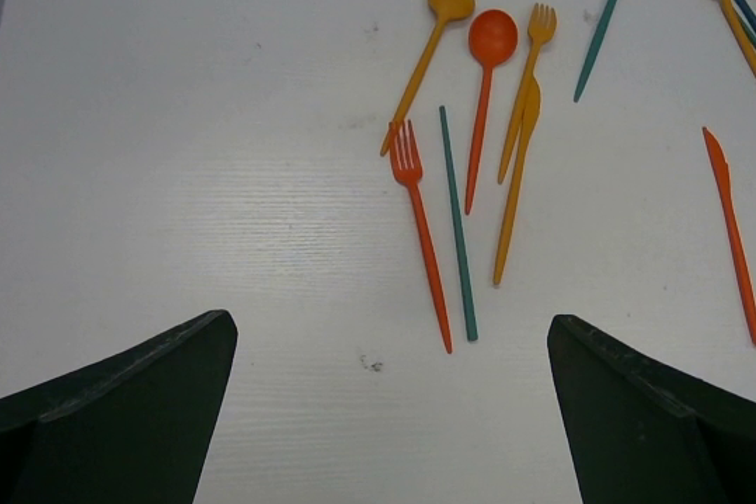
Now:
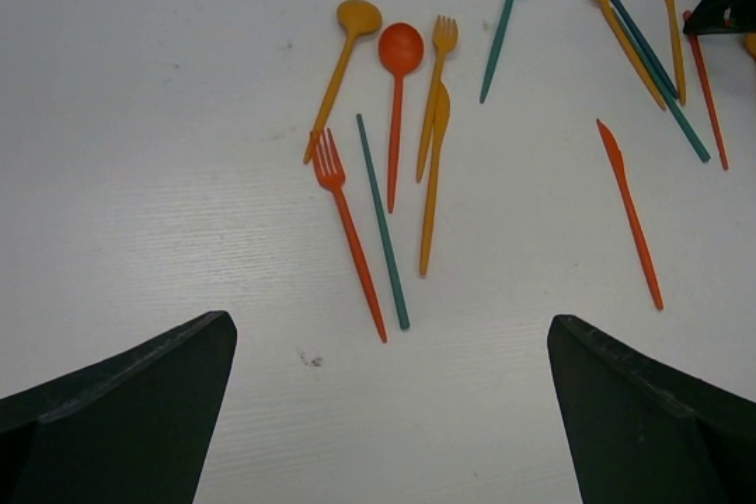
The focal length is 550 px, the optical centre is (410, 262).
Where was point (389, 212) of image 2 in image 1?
[465, 214]
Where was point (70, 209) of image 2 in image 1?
[144, 187]
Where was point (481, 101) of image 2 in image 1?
[576, 99]
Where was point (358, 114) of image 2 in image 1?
[441, 106]
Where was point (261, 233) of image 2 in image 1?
[331, 226]
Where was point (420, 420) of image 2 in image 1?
[479, 439]
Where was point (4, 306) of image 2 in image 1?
[76, 280]
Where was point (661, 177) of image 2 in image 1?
out of view
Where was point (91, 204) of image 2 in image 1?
[165, 183]
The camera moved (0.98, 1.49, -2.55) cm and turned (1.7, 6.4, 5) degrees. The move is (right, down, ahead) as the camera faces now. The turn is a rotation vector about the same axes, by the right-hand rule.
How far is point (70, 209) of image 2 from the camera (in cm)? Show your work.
In image 1: (144, 187)
Lens distortion: small
Without the rotation = (144, 187) rotated by (-1.7, -6.4, -5) degrees = (59, 227)
Shift in y = 227 - 209 = 18 px
Pixels from centre = 227 - 262 = -35 px
Depth = (focal length * move down - pixels from centre * move ahead) / shift = (550 * 1.49 - (-35) * (-2.55)) / 18 = (819.5 - 89.25) / 18 = 730.25 / 18 = 40.6 cm
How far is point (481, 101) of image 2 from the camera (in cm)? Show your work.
In image 1: (576, 99)
Lens distortion: small
Without the rotation = (576, 99) rotated by (-1.7, -6.4, -5) degrees = (496, 110)
Shift in x = 496 - 481 = 15 px
Pixels from centre = 496 - 410 = 86 px
Depth = (focal length * move right - pixels from centre * move ahead) / shift = (550 * 0.98 - 86 * (-2.55)) / 15 = (539 - (-219.3)) / 15 = 758.3 / 15 = 50.6 cm
